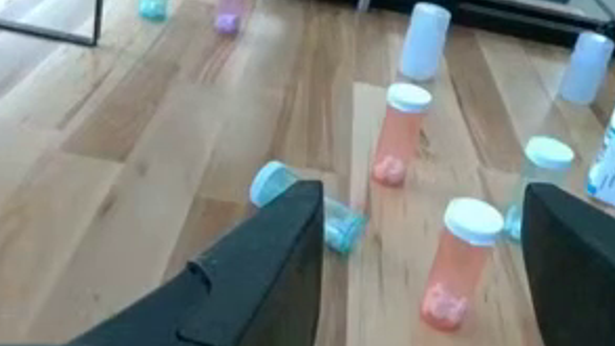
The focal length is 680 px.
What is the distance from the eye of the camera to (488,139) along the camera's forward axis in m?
0.51

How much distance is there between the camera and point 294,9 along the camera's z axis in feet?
2.21

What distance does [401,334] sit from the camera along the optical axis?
32.9 cm

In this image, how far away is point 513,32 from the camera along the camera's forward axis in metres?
0.73

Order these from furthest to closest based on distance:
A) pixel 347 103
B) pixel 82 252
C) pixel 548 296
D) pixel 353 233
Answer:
pixel 347 103
pixel 353 233
pixel 82 252
pixel 548 296

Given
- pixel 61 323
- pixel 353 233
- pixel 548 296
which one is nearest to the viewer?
pixel 548 296

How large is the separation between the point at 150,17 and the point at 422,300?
37.0cm

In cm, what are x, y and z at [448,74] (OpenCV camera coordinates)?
(12.8, -9.0, 60.5)

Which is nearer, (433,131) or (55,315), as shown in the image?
(55,315)

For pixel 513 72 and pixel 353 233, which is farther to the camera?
pixel 513 72

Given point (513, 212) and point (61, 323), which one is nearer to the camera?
point (61, 323)

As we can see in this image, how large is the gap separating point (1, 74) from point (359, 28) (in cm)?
33.2

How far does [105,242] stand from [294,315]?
280 mm

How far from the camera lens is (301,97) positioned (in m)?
0.52

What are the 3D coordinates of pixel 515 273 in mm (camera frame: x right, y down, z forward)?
(117, 56, 382)

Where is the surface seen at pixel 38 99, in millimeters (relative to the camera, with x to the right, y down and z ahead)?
(-169, -48, 446)

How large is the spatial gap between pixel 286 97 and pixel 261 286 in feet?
1.46

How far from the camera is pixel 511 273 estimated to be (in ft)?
1.25

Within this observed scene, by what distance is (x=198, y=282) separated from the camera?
0.07m

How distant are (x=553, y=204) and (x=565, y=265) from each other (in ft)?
0.03

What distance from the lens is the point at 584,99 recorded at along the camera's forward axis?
60.6 cm

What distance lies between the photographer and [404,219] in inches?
16.00
